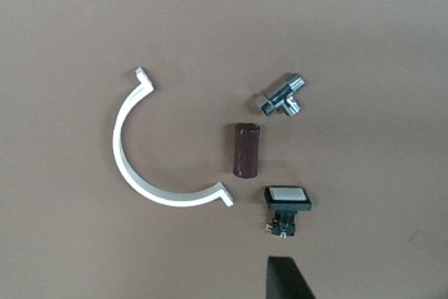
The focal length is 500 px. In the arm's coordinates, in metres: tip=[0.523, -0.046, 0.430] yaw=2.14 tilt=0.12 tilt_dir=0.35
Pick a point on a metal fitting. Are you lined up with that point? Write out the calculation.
Metal fitting: at (280, 99)
Going straight down, the gripper lands at: (151, 73)
Error right in the picture: about 0.147 m
Error up in the picture: about -0.031 m
Picture right, in the arm's axes = (cos(yaw), sin(yaw)) = (cos(2.14), sin(2.14)) = (-0.539, 0.842)
Picture up, in the arm's axes = (-sin(yaw), cos(yaw)) = (-0.842, -0.539)
Move = error right * picture right + error up * picture up = 0.147 * (-0.539, 0.842) + (-0.031) * (-0.842, -0.539) = (-0.053, 0.140) m
Target = tip + move = (0.523, -0.046) + (-0.053, 0.140) = (0.470, 0.094) m
Length of the move = sqrt((-0.053)^2 + 0.140^2) = 0.150 m
Lined up (within 0.02 m)? 0.150 >= 0.02, so no
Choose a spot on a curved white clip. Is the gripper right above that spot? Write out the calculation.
Curved white clip: at (151, 192)
Going straight down, the gripper lands at: (151, 73)
Error right in the picture: about -0.003 m
Error up in the picture: about -0.144 m
Picture right, in the arm's axes = (cos(yaw), sin(yaw)) = (cos(2.14), sin(2.14)) = (-0.539, 0.842)
Picture up, in the arm's axes = (-sin(yaw), cos(yaw)) = (-0.842, -0.539)
Move = error right * picture right + error up * picture up = -0.003 * (-0.539, 0.842) + (-0.144) * (-0.842, -0.539) = (0.123, 0.075) m
Target = tip + move = (0.523, -0.046) + (0.123, 0.075) = (0.646, 0.029) m
Length of the move = sqrt(0.123^2 + 0.075^2) = 0.144 m
Lined up (within 0.02 m)? 0.144 >= 0.02, so no
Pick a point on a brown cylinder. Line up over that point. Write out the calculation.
Brown cylinder: at (245, 155)
Going straight down, the gripper lands at: (151, 73)
Error right in the picture: about 0.107 m
Error up in the picture: about -0.096 m
Picture right, in the arm's axes = (cos(yaw), sin(yaw)) = (cos(2.14), sin(2.14)) = (-0.539, 0.842)
Picture up, in the arm's axes = (-sin(yaw), cos(yaw)) = (-0.842, -0.539)
Move = error right * picture right + error up * picture up = 0.107 * (-0.539, 0.842) + (-0.096) * (-0.842, -0.539) = (0.023, 0.142) m
Target = tip + move = (0.523, -0.046) + (0.023, 0.142) = (0.546, 0.096) m
Length of the move = sqrt(0.023^2 + 0.142^2) = 0.144 m
Lined up to begin with (within 0.02 m)? 0.144 >= 0.02, so no
